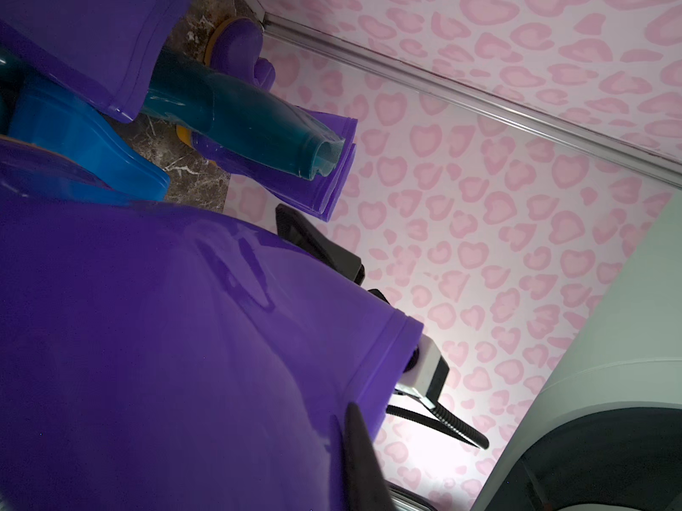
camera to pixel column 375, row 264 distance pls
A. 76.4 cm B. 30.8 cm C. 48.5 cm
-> A
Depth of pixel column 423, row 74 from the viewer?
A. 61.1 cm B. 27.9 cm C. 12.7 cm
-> A
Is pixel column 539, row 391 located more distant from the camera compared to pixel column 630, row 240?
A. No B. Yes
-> B
